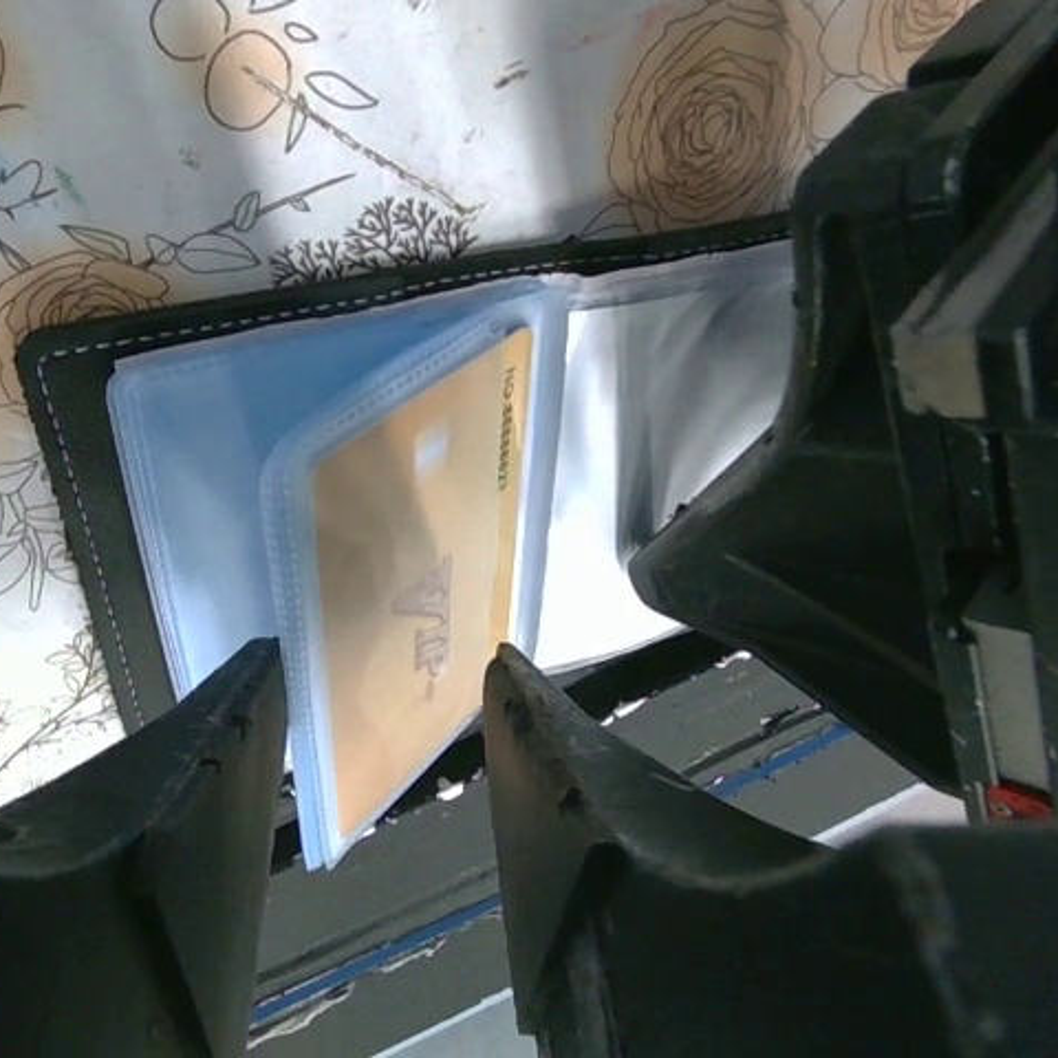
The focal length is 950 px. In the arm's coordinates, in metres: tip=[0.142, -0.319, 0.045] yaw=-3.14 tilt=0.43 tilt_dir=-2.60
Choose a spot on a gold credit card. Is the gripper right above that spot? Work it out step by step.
Gold credit card: pixel (419, 483)
Going straight down, the gripper lands at: (340, 582)
Gap right in the picture ≈ 0.017 m
Gap up in the picture ≈ 0.014 m
Picture right, in the arm's axes = (cos(yaw), sin(yaw)) = (cos(-3.14), sin(-3.14)) = (-1.000, -0.002)
Picture up, in the arm's axes = (-sin(yaw), cos(yaw)) = (0.002, -1.000)
Move = gap right × picture right + gap up × picture up = 0.017 × (-1.000, -0.002) + 0.014 × (0.002, -1.000) = (-0.017, -0.014) m
Target = tip + move = (0.142, -0.319) + (-0.017, -0.014) = (0.125, -0.333) m
Distance to move = √((-0.017)² + (-0.014)²) = 0.022 m
Lined up (within 0.02 m)? 0.022 ≥ 0.02, so no
